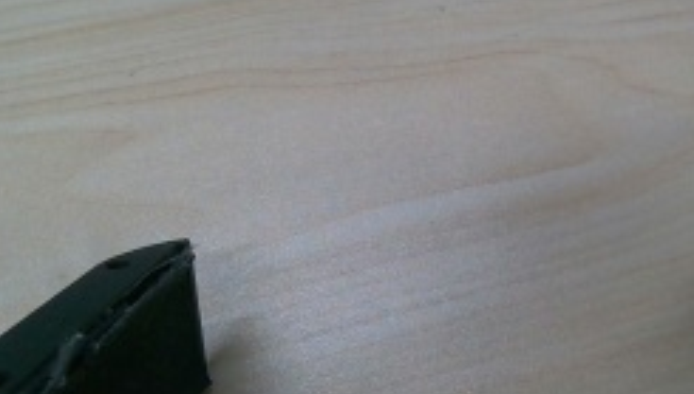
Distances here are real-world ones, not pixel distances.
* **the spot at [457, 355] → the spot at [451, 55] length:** 3.0 inches
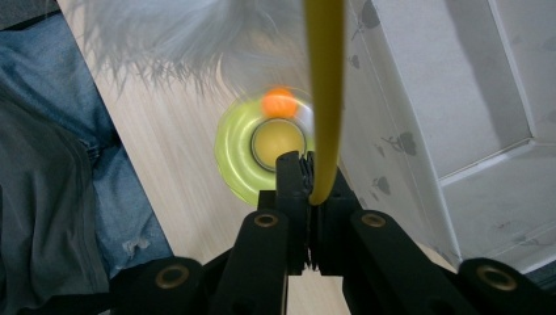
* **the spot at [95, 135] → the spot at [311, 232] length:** 17.5 inches
